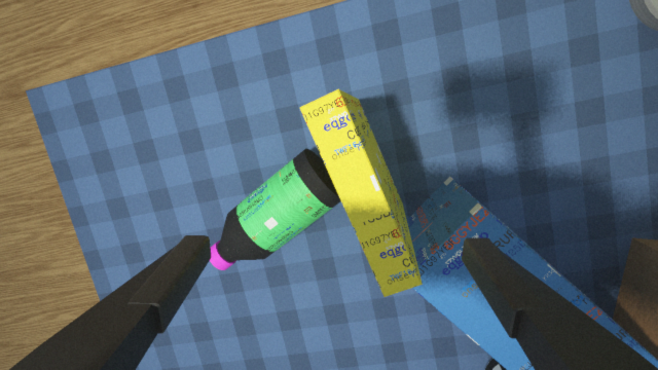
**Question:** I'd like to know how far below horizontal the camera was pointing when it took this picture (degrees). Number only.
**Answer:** 76

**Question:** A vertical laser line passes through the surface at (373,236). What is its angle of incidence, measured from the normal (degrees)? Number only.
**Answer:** 0

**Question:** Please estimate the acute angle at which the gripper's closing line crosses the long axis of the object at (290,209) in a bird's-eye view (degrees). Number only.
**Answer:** 39

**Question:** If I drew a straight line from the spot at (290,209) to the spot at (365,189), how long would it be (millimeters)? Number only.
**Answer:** 156

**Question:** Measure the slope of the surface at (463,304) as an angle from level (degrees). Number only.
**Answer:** 0

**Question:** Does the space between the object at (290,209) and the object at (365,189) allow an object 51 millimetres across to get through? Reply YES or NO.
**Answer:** NO

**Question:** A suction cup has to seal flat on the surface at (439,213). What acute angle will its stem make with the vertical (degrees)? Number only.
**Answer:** 90

